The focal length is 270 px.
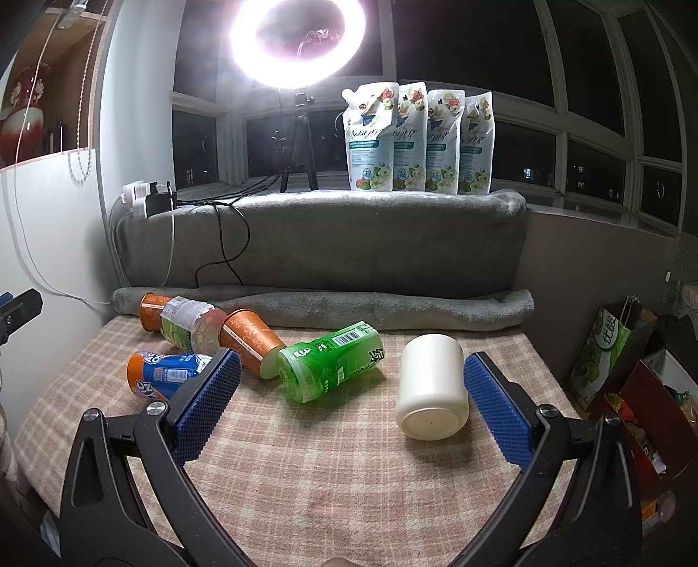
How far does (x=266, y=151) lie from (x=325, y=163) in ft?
0.93

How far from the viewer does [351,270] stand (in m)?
0.43

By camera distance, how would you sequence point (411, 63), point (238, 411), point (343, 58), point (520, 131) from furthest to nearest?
1. point (520, 131)
2. point (411, 63)
3. point (343, 58)
4. point (238, 411)

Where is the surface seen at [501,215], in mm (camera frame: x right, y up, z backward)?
(240, 96, -371)

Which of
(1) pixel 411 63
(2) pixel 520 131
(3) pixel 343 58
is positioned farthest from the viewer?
(2) pixel 520 131

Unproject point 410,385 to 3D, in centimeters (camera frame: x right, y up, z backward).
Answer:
(5.5, -10.2, -23.1)

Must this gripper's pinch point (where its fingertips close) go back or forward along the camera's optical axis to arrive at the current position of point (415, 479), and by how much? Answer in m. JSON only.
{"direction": "forward", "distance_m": 0.056}

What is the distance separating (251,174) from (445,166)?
97.9 cm

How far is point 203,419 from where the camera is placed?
0.238 feet

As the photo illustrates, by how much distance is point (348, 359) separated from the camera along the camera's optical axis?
0.29 m

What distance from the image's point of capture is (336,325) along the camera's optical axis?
1.350 ft

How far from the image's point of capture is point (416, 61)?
866 millimetres

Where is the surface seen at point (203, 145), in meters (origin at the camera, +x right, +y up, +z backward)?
(-0.634, 0.561, -0.936)

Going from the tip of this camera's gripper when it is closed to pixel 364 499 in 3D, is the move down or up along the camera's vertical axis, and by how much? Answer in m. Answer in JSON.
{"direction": "down", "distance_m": 0.154}

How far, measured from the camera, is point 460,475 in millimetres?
181

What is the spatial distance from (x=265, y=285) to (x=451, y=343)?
0.32 m

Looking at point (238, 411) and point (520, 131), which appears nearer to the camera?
point (238, 411)

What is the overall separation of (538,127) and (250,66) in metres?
1.25

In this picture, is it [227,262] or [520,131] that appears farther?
[520,131]

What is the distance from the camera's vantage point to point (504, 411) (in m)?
0.07

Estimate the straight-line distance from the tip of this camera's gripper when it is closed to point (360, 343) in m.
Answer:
0.18

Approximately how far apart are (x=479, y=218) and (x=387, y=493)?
0.38 metres

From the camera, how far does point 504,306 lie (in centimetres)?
37.0

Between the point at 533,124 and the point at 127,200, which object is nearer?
the point at 127,200

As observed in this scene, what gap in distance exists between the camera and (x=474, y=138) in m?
0.45

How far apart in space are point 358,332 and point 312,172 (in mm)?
308

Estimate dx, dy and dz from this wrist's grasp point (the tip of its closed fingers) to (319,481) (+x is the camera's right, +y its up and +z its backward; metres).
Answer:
(-0.029, -0.148, -0.059)
